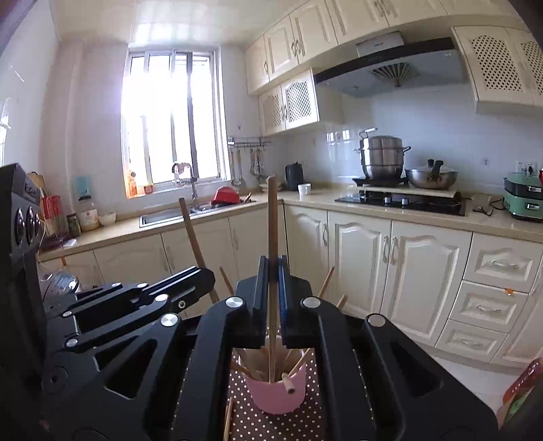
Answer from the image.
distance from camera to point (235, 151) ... 1.857 m
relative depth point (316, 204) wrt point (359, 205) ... 0.197 m
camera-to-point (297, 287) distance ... 0.091 m
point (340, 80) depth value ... 1.042 m
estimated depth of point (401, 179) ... 1.040 m
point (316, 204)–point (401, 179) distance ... 0.547 m
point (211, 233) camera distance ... 1.205 m
